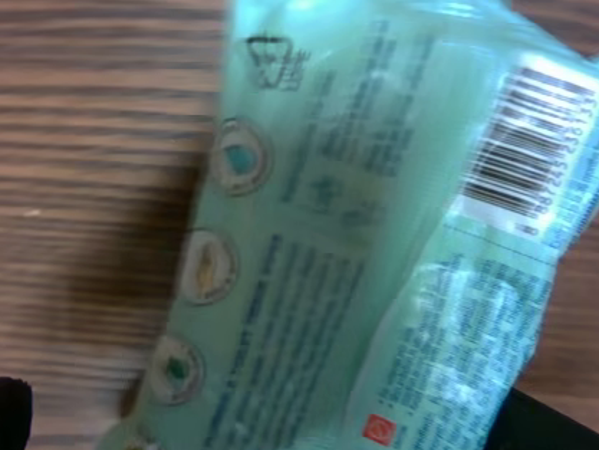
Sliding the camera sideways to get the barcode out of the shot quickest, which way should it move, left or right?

left

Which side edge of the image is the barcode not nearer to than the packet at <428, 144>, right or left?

left

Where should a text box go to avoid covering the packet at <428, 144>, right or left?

left

